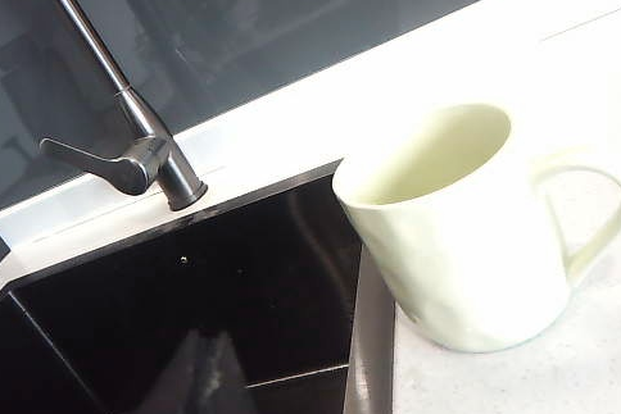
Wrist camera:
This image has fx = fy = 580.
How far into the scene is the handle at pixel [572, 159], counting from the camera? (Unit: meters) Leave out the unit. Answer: 0.235
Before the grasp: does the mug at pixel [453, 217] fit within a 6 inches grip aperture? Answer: yes
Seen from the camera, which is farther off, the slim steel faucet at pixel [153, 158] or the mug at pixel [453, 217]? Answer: slim steel faucet
